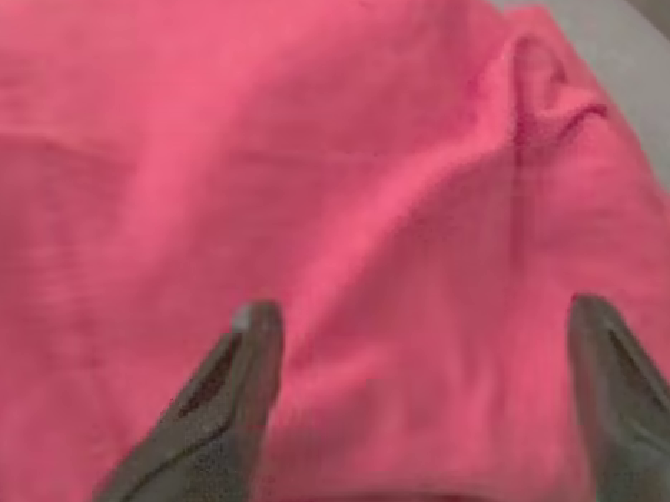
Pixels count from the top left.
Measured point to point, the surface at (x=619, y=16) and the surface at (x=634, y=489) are 13.4 inches apart.
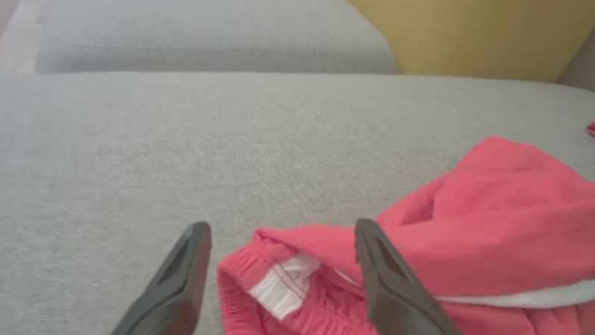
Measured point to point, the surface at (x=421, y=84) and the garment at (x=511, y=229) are 12.6 inches apart.
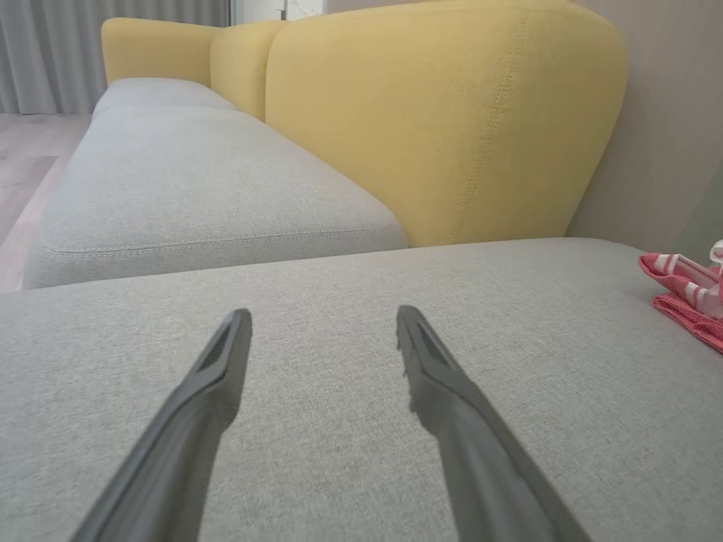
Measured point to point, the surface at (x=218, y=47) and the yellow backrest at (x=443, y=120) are 80.0 inches apart.
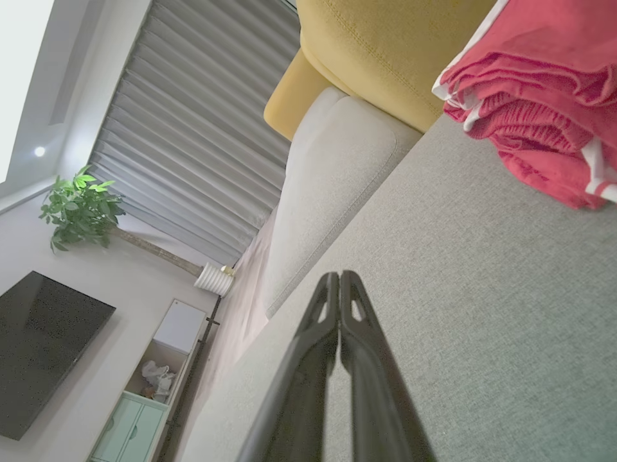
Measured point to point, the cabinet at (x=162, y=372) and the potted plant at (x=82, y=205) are 73.9 inches apart.
